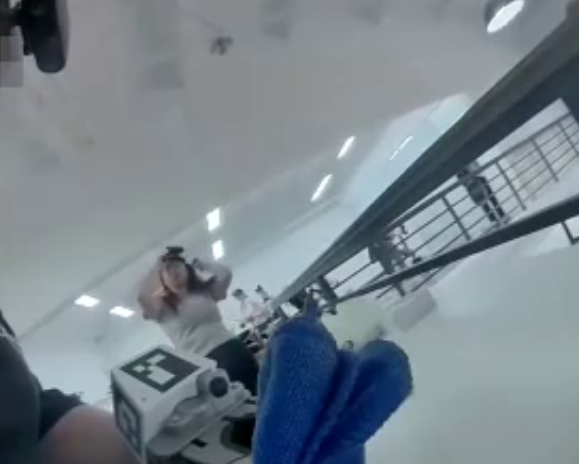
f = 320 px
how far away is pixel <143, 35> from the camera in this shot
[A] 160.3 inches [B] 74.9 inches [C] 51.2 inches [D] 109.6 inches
D
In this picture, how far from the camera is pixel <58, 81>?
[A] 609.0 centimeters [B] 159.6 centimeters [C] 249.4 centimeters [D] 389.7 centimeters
C
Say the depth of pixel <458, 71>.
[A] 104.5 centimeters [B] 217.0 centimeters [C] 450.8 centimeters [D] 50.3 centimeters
C
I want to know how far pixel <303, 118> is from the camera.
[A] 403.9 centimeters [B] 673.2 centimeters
A
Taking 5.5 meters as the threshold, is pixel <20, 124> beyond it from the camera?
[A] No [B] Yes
A
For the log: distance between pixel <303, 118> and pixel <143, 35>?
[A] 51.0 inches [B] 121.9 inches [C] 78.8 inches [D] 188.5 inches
C
